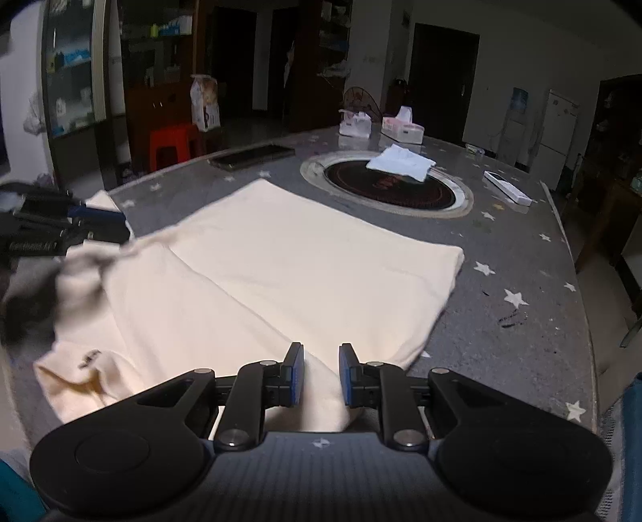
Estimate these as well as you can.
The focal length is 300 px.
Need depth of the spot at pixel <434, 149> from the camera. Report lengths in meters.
0.748
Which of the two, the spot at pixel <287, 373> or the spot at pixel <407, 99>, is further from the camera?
spot at pixel <407, 99>
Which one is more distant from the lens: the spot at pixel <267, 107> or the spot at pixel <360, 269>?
spot at pixel <267, 107>
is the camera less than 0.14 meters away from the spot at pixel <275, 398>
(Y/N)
Y.
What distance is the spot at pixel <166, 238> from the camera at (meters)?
0.272
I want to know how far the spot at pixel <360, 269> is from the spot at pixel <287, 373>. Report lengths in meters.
0.175
